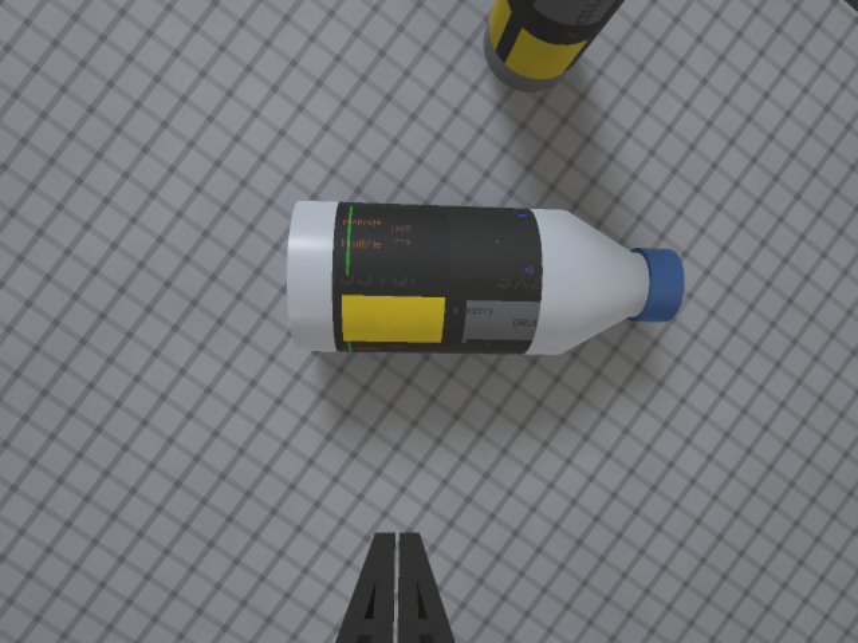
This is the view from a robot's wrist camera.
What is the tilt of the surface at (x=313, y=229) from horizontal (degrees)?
32 degrees
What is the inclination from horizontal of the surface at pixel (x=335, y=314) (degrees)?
29 degrees
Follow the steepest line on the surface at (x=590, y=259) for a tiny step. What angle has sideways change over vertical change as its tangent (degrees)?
57 degrees
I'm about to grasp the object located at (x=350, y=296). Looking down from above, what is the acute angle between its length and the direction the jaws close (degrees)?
0 degrees
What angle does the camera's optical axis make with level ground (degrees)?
85 degrees
